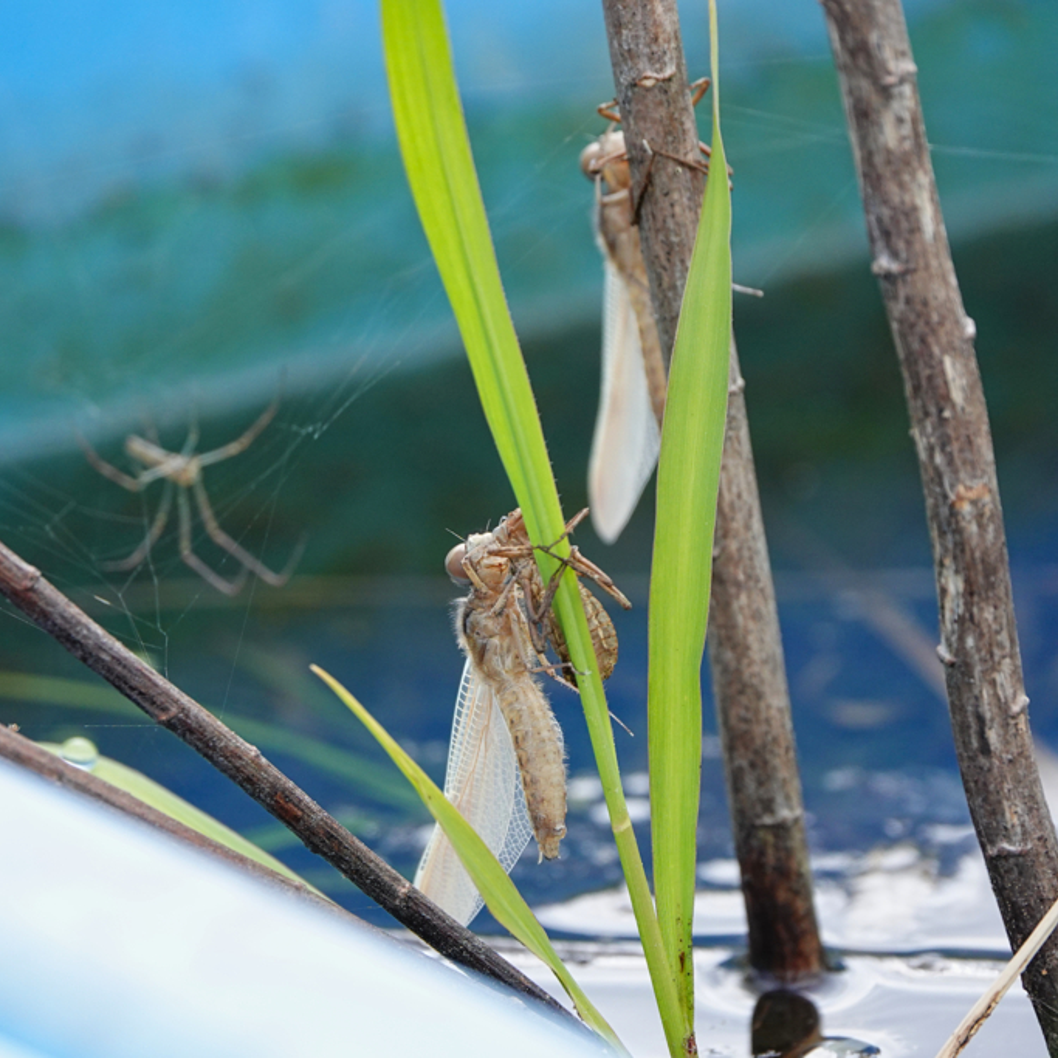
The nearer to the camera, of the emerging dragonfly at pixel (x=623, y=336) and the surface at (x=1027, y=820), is the surface at (x=1027, y=820).
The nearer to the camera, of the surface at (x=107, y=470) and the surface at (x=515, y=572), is the surface at (x=515, y=572).
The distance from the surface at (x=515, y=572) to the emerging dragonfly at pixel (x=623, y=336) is 1.8 inches.
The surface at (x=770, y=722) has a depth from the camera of 4.8 inches.
